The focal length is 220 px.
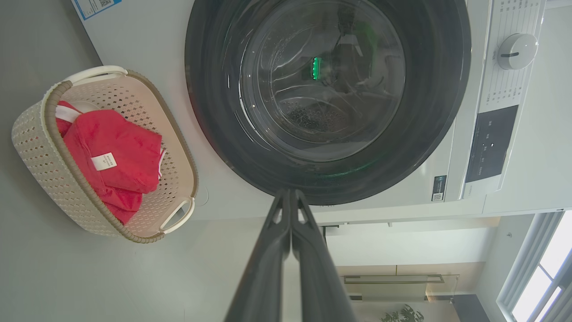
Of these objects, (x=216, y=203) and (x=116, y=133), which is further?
(x=216, y=203)

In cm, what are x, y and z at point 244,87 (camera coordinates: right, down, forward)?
(-8.7, -17.2, 44.1)

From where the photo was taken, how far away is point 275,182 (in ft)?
1.597

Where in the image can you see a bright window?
(542, 277)

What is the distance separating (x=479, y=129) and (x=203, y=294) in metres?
1.016

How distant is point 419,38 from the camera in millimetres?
349

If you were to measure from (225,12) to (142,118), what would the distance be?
271mm

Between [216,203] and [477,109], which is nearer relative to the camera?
[477,109]

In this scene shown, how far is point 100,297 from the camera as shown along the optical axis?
1.461ft

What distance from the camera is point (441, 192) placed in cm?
49.3

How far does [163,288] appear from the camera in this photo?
63.6 centimetres

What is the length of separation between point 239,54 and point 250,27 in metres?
0.051

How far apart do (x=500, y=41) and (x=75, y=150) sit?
74.0 centimetres

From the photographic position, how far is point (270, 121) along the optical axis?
0.489m

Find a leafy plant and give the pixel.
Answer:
(405, 312)

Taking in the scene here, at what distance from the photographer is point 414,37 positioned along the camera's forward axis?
35.4 centimetres

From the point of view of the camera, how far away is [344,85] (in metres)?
0.441

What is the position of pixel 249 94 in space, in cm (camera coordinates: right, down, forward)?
(-8.0, -16.1, 45.2)
